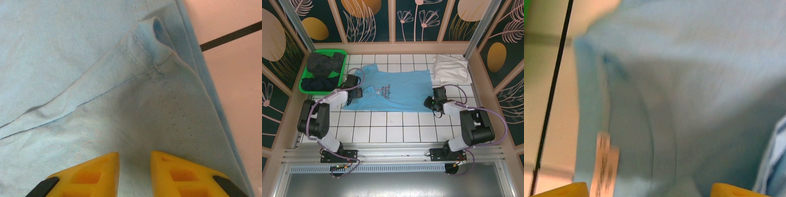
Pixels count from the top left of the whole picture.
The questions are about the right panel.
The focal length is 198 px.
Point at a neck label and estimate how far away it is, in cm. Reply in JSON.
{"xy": [605, 169], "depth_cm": 14.0}
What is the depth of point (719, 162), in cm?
13.5
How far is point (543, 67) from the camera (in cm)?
15.3
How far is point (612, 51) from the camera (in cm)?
15.0
